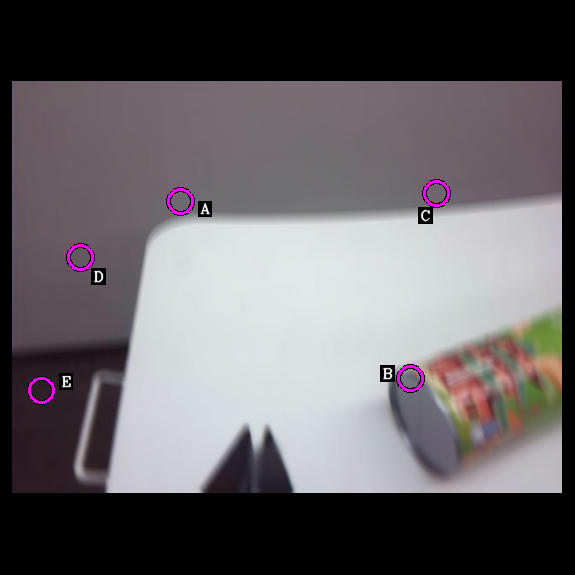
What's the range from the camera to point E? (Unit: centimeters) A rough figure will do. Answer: 119cm.
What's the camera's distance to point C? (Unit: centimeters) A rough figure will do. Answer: 89cm.
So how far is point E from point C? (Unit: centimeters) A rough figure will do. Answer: 125cm.
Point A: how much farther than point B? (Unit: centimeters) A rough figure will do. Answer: 59cm.
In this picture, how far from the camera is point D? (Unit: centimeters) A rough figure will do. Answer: 91cm.
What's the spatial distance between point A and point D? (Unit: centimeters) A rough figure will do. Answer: 29cm.
